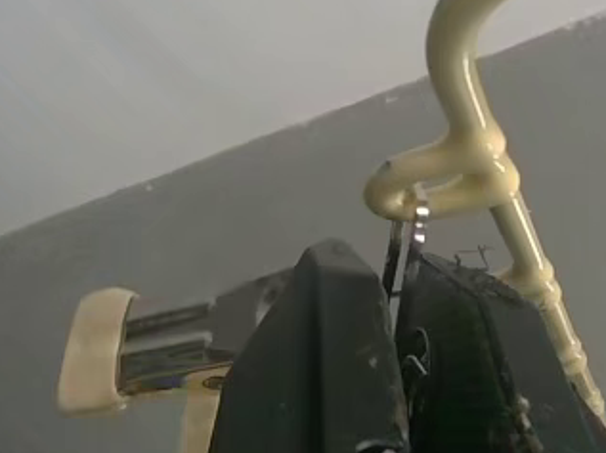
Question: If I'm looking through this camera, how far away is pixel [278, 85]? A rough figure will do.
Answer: It's roughly 773 mm from the lens.

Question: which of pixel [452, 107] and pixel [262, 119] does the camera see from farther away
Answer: Farther: pixel [262, 119]

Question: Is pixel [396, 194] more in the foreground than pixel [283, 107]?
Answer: yes

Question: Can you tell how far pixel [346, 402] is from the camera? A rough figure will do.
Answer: Estimated at 66 mm.

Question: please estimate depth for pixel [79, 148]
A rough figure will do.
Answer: It's roughly 811 mm from the lens.

